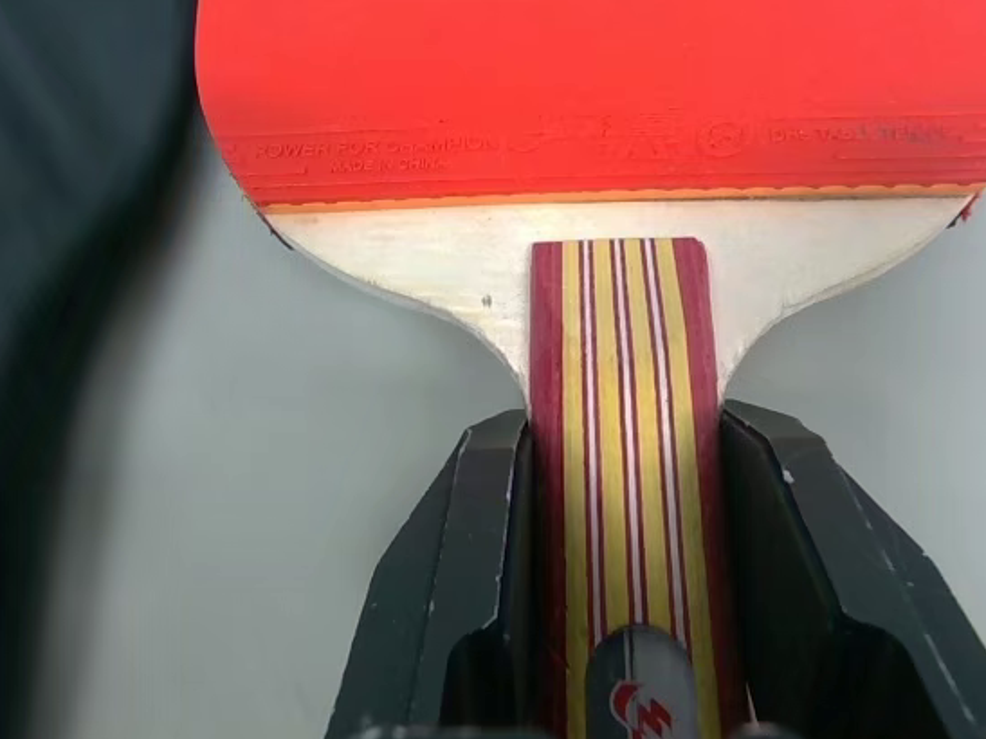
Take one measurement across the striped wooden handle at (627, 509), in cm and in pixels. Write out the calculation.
Actual size ≈ 2.1 cm
Edges: (546, 514), (720, 504)
Size in pixels = √((720 − 546)² + (514 − 504)²) = 174 px
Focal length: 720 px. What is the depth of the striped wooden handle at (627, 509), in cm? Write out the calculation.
Distance from the camera = focal length × actual size ÷ size in pixels = 720 × 2.1 ÷ 174 = 8.7 cm
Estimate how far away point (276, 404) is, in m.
0.121
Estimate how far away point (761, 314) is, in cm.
10.2
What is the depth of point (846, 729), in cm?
6.3
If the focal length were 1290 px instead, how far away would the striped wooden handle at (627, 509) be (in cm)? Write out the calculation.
Distance from the camera = focal length × actual size ÷ size in pixels = 1290 × 2.1 ÷ 174 = 15.6 cm
